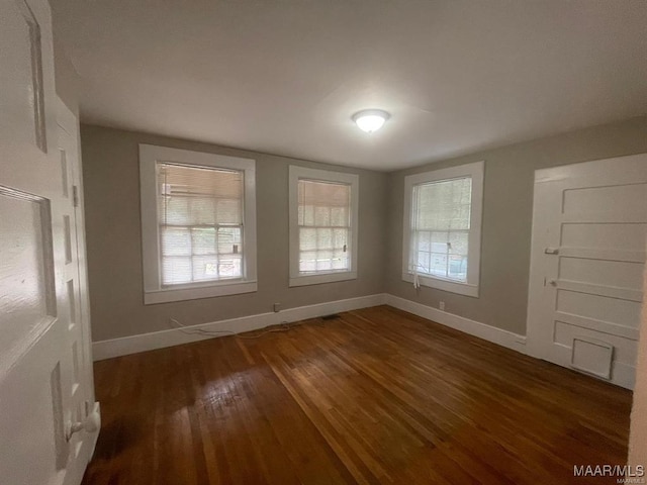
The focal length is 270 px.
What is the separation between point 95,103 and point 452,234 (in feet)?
13.3

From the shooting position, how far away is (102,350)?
8.94 feet

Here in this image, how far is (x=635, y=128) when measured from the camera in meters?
2.27

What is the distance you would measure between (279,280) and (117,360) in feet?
6.26

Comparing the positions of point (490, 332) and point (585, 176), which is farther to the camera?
point (490, 332)

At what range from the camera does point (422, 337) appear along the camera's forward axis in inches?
131

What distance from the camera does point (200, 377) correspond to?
2445mm

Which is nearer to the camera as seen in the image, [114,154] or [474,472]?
[474,472]

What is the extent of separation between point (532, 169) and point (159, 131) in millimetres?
3945

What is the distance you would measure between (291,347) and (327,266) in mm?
1462

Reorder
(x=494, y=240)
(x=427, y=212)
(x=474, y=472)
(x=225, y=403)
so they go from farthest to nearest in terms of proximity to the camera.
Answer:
(x=427, y=212) → (x=494, y=240) → (x=225, y=403) → (x=474, y=472)

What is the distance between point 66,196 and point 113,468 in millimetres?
1531

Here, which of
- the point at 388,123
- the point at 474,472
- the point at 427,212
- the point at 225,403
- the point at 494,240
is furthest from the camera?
the point at 427,212

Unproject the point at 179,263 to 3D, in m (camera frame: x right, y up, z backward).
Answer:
(-1.66, -0.24, -3.10)

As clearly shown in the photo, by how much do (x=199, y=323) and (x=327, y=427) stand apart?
2.04m

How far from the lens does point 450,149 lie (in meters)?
3.26

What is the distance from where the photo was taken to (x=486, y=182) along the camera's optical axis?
3279mm

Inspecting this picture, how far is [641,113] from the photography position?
2.19 m

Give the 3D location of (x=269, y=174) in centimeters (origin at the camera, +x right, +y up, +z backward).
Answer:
(-71, 90, -355)

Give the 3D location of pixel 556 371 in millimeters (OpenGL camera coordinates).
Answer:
(2263, -1252, -2613)

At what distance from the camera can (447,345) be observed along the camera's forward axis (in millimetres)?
3150

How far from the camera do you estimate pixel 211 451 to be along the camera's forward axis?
1.66 meters
